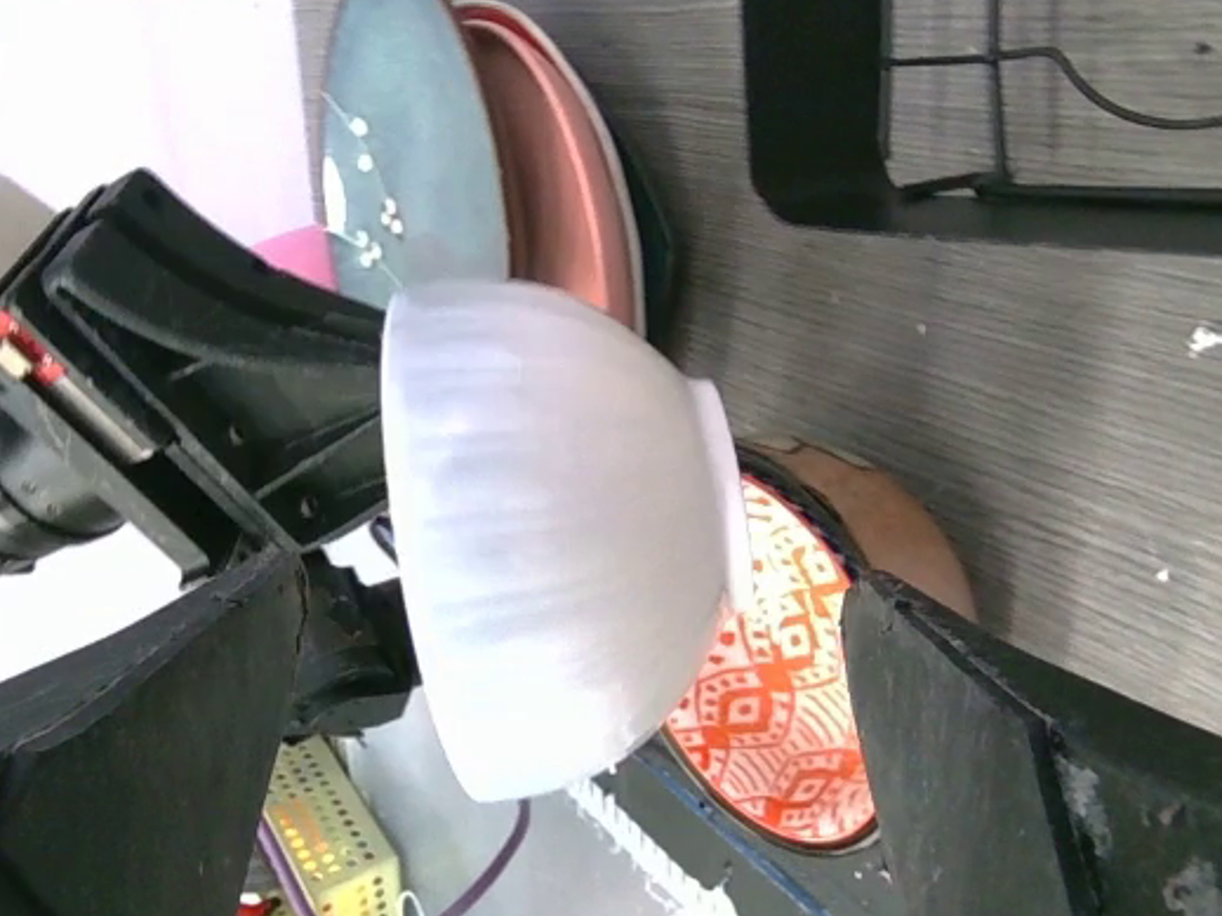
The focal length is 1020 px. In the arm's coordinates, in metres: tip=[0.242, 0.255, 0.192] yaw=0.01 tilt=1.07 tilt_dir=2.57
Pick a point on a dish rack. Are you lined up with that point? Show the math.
Dish rack: pixel (829, 69)
Going straight down, the gripper lands at: (1202, 385)
Offset right in the picture ~ -0.082 m
Offset up in the picture ~ 0.069 m
Picture right, in the arm's axes = (cos(yaw), sin(yaw)) = (cos(0.01), sin(0.01)) = (1.000, 0.010)
Picture up, in the arm's axes = (-sin(yaw), cos(yaw)) = (-0.010, 1.000)
Move = offset right * picture right + offset up * picture up = -0.082 * (1.000, 0.010) + 0.069 * (-0.010, 1.000) = (-0.083, 0.068) m
Goal = tip + move = (0.242, 0.255) + (-0.083, 0.068) = (0.159, 0.323) m
Length of the move = sqrt((-0.083)**2 + 0.068**2) = 0.107 m
Lined up (within 0.02 m)? 0.107 >= 0.02, so no
